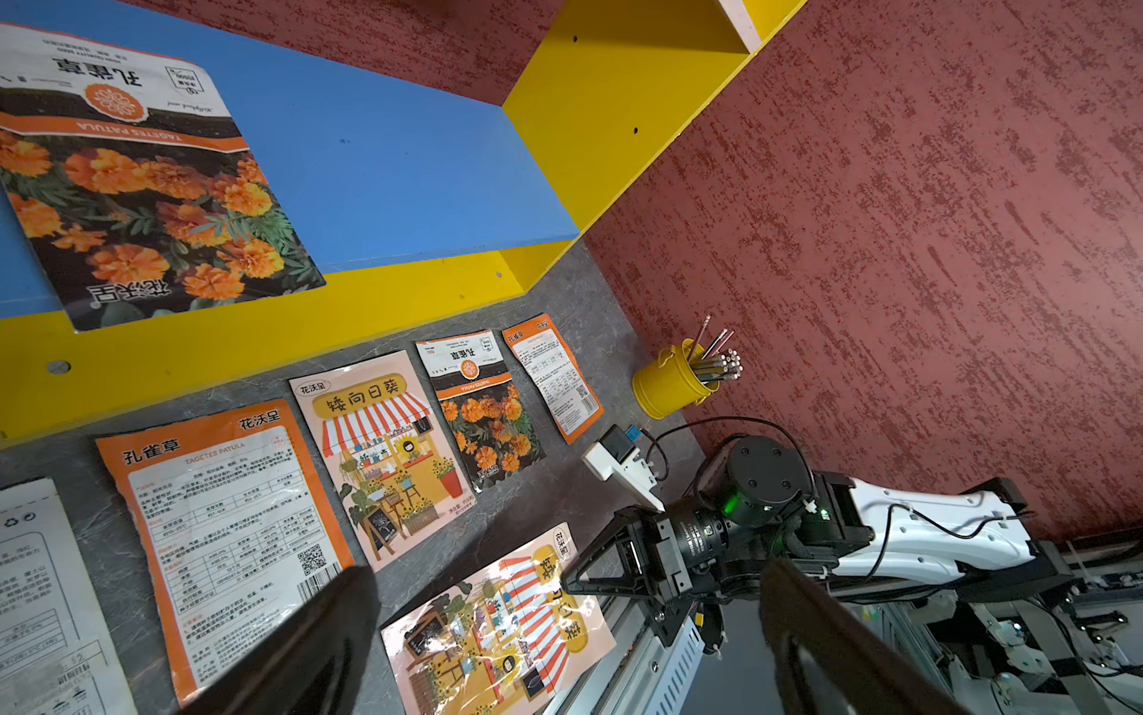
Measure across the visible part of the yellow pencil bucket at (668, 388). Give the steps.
True span ~ 11.0 cm
Edge pixels: (638, 401), (692, 370)
Span in pixels = sqrt((692 - 638)**2 + (401 - 370)**2) = 62 px
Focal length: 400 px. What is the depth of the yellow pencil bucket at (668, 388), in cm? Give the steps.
Distance = focal length * true span / span in pixels = 400 * 11.0 / 62 = 71.0 cm
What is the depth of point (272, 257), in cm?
24.6
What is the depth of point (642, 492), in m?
0.385
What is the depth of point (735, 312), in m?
0.759
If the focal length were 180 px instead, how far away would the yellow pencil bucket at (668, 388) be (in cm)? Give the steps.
Distance = focal length * true span / span in pixels = 180 * 11.0 / 62 = 31.9 cm
